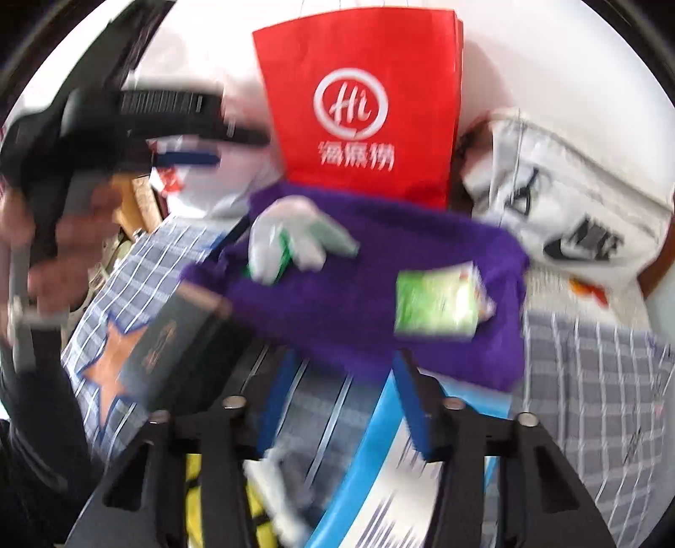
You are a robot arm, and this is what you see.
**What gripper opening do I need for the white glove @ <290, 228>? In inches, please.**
3.9in.

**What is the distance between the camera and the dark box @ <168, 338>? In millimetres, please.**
185mm.

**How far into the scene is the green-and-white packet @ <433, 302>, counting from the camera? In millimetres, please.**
217mm.

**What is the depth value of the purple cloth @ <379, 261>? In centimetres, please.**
28.8cm.

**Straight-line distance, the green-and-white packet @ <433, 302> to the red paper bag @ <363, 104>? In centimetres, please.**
21.4cm.

